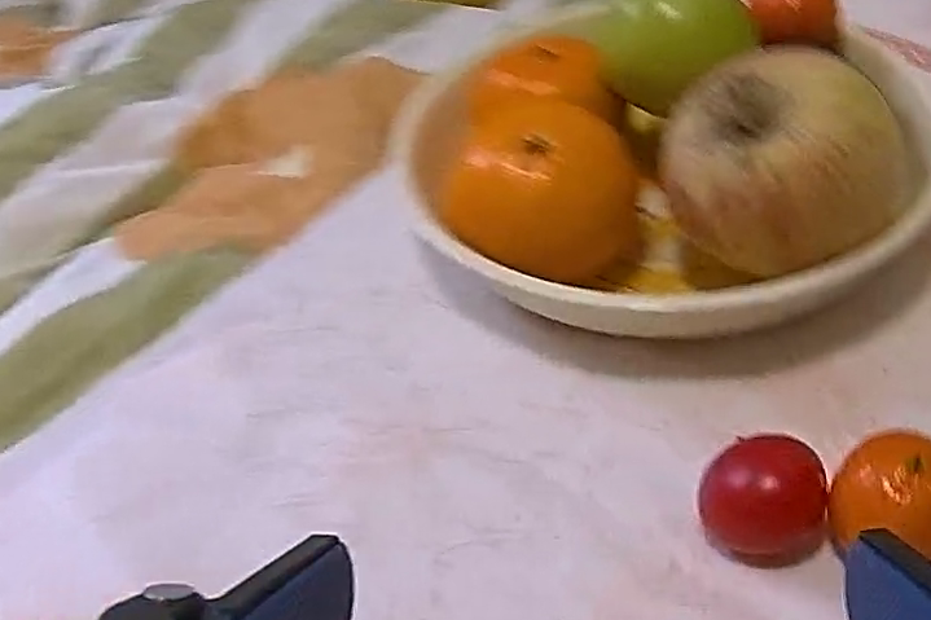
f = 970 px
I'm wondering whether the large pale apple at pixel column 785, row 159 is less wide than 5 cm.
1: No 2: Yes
1: No
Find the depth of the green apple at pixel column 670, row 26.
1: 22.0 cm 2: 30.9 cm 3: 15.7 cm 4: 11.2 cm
2: 30.9 cm
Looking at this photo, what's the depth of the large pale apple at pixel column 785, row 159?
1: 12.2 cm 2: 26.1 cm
2: 26.1 cm
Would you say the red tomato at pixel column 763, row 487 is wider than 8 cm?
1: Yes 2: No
2: No
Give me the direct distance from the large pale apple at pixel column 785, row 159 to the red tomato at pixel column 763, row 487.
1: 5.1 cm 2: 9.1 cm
2: 9.1 cm
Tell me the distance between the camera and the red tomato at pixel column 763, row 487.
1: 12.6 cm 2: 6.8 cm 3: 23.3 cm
3: 23.3 cm
